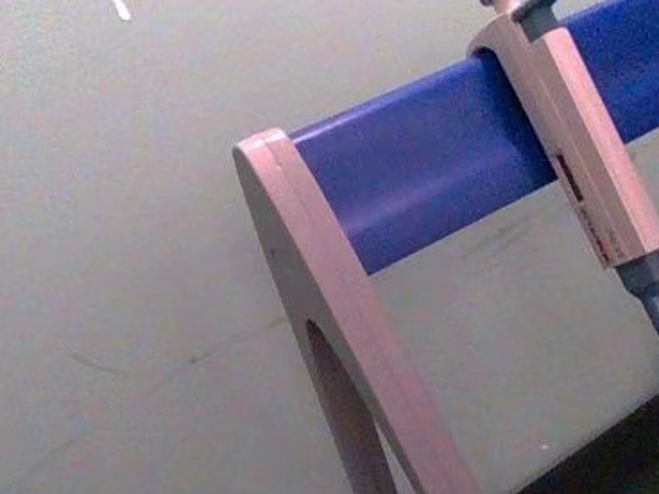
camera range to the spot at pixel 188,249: 37.5 cm
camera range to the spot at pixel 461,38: 41.9 cm
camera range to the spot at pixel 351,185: 22.2 cm
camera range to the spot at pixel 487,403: 42.8 cm
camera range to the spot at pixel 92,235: 35.8 cm
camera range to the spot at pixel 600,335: 45.2 cm
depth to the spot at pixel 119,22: 36.0 cm
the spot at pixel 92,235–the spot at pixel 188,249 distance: 4.9 cm
